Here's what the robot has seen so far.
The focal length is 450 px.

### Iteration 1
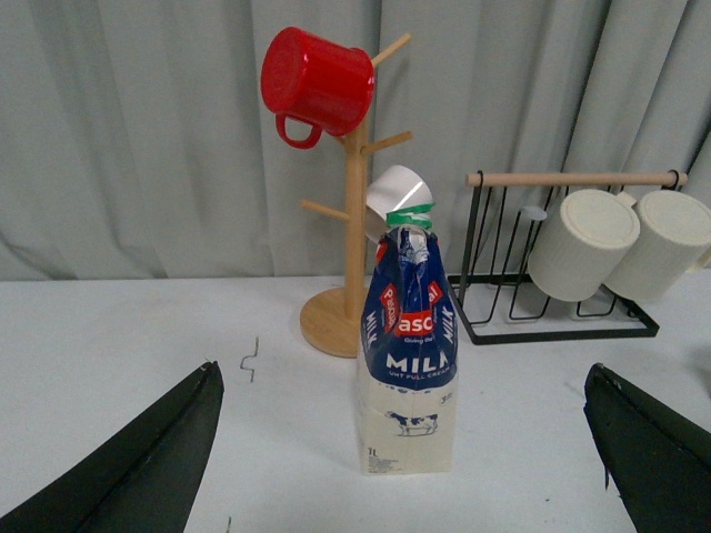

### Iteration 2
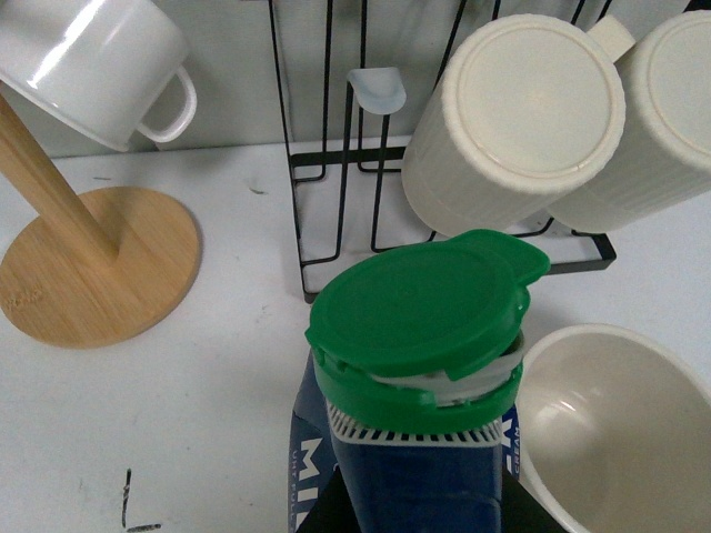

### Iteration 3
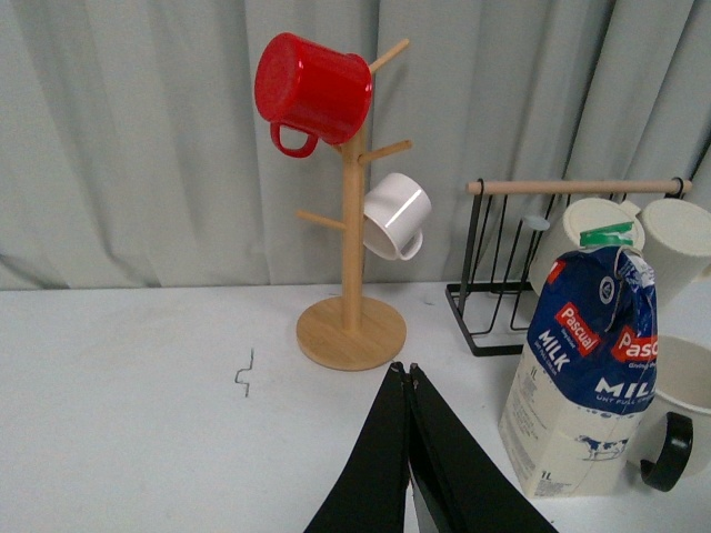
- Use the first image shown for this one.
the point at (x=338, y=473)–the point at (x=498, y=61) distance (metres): 0.435
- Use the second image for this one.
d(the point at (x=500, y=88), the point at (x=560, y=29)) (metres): 0.039
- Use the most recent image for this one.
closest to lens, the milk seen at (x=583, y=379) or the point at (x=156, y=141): milk seen at (x=583, y=379)
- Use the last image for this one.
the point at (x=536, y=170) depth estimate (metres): 0.520
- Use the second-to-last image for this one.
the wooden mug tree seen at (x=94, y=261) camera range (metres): 0.284
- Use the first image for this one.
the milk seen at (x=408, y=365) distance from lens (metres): 0.278
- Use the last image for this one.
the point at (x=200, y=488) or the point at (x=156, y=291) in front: point at (x=200, y=488)
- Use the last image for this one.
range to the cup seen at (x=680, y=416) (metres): 0.315
